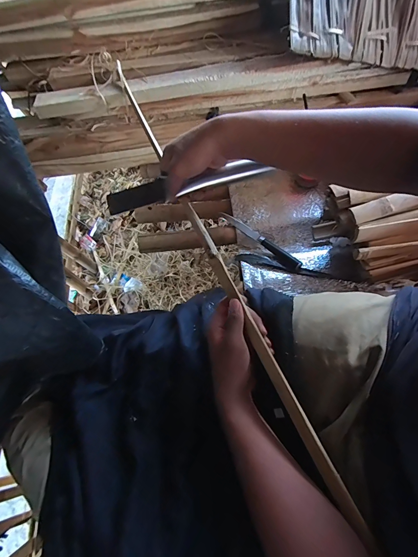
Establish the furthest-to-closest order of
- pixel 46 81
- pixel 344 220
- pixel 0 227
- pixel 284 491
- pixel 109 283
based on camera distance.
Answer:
pixel 109 283 > pixel 46 81 > pixel 344 220 > pixel 0 227 > pixel 284 491

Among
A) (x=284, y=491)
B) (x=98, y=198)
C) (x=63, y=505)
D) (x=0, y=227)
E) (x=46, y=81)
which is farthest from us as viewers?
(x=98, y=198)

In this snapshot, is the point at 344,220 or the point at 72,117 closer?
the point at 344,220

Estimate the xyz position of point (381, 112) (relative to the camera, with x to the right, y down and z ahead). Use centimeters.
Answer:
(19.3, -18.5, 33.8)

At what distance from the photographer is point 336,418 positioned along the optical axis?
38.8 cm

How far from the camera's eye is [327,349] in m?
0.403

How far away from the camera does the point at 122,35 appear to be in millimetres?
675

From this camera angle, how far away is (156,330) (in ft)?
1.864

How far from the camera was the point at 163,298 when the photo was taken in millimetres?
1140

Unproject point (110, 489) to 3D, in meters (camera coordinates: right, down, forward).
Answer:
(-0.132, 0.284, 0.408)

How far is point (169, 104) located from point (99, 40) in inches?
8.01

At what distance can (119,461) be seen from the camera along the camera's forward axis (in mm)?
432

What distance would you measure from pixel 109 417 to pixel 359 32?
828 millimetres

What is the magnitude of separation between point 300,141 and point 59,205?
153.4 cm

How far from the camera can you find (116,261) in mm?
1257

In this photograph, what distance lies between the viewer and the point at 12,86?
2.441ft

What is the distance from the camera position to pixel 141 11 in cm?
64.5

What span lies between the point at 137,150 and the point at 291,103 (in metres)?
0.383

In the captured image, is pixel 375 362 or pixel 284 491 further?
pixel 375 362

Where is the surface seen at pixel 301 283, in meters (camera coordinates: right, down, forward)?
(0.190, 0.010, 0.621)

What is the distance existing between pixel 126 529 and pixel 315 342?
34.2 centimetres

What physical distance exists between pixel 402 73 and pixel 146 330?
0.782 m

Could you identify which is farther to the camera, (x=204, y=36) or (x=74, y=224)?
(x=74, y=224)
